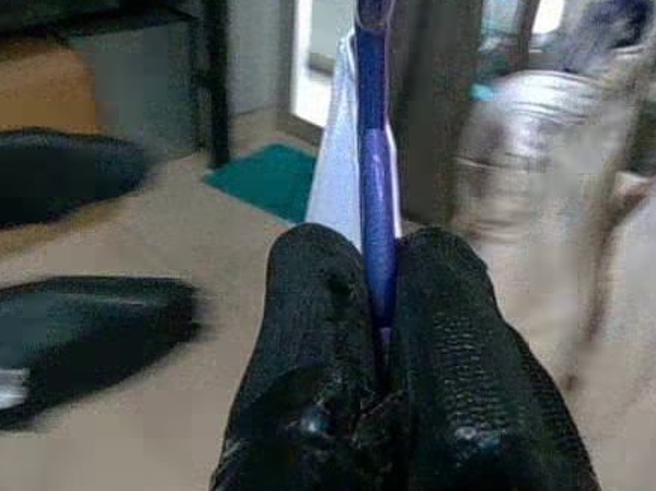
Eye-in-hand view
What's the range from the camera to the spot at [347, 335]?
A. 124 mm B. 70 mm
B. 70 mm

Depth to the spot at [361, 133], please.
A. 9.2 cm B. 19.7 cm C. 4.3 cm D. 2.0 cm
A. 9.2 cm

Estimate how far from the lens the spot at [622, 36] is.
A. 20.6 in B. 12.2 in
A. 20.6 in

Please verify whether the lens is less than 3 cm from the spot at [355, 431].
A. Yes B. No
B. No

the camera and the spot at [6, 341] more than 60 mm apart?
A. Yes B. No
A. Yes

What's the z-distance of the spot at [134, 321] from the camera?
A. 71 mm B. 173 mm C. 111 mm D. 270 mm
C. 111 mm

